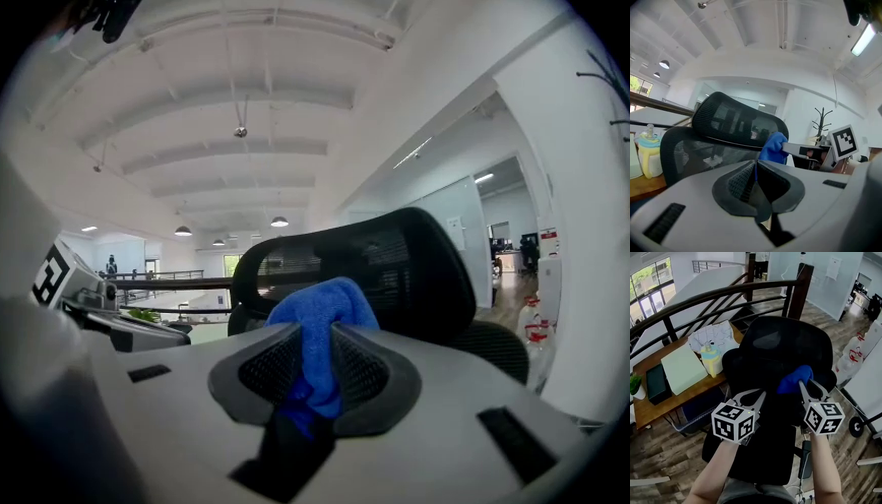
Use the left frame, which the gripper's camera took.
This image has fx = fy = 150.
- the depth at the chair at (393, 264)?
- 0.5 ft
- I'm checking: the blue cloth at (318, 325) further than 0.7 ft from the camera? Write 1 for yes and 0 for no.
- 0
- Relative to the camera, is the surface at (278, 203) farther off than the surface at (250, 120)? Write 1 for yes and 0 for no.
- 1
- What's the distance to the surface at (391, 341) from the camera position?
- 0.2 ft
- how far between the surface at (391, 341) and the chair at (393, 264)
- 0.3 ft
